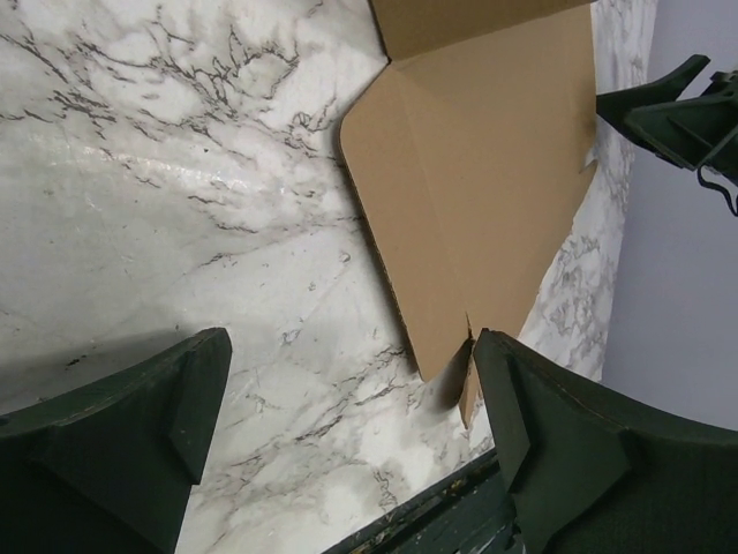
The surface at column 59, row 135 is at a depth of 11.8cm.
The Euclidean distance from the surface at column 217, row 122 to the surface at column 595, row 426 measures 14.2cm.
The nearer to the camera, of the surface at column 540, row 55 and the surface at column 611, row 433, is the surface at column 611, row 433.
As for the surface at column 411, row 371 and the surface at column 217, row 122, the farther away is the surface at column 411, row 371.
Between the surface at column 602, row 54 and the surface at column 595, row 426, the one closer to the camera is the surface at column 595, row 426.
